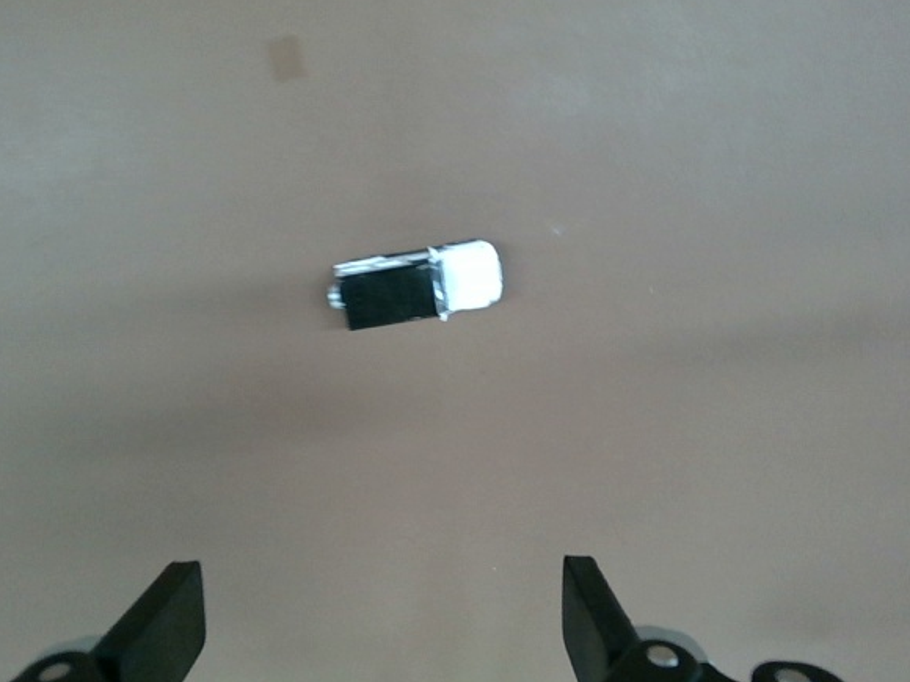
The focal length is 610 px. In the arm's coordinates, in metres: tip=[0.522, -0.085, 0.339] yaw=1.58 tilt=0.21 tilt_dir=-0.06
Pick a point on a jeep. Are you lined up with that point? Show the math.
Jeep: at (416, 286)
Where the gripper would land: (417, 298)
Gap right in the picture ≈ 0.000 m
Gap up in the picture ≈ 0.010 m
Picture right, in the arm's axes = (cos(yaw), sin(yaw)) = (cos(1.58), sin(1.58)) = (-0.009, 1.000)
Picture up, in the arm's axes = (-sin(yaw), cos(yaw)) = (-1.000, -0.009)
Move = gap right * picture right + gap up * picture up = 0.000 * (-0.009, 1.000) + 0.010 * (-1.000, -0.009) = (-0.010, 0.000) m
New position = tip + move = (0.522, -0.085) + (-0.010, 0.000) = (0.512, -0.085) m
Distance to move = sqrt((-0.010)^2 + 0.000^2) = 0.010 m
Lined up (within 0.02 m)? 0.010 < 0.02, so yes
